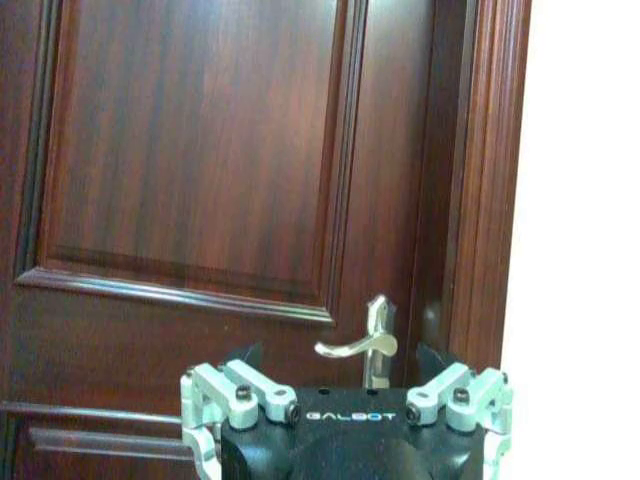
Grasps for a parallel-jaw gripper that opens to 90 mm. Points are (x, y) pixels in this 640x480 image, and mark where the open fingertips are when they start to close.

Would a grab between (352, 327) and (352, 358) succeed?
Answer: Yes

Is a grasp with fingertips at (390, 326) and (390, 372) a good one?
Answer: No

